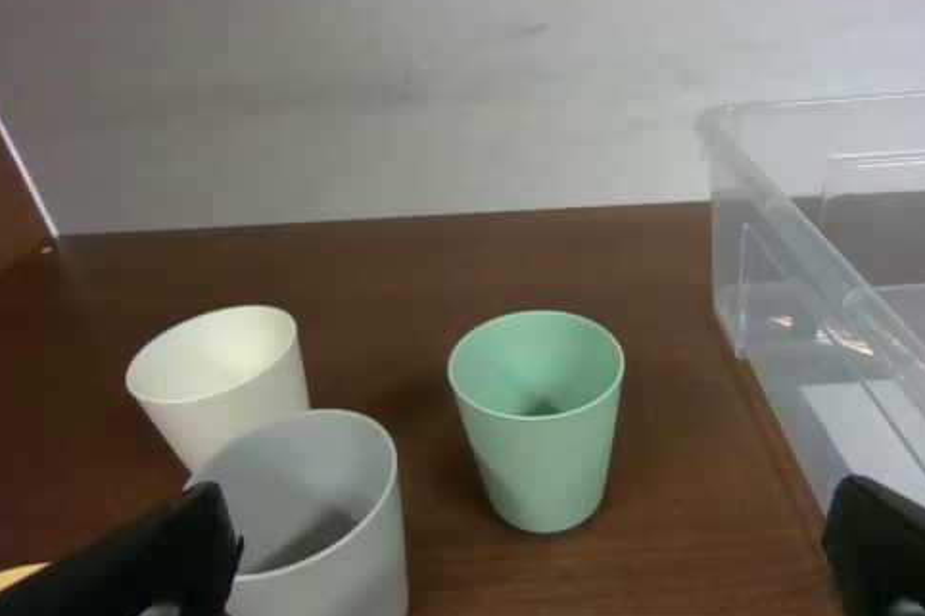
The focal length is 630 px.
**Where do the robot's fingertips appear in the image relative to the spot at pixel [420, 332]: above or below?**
below

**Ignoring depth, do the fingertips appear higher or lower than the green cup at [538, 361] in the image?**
lower

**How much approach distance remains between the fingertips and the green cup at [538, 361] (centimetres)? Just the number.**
19.6

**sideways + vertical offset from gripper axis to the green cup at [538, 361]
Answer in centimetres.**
right 0.1, down 9.6

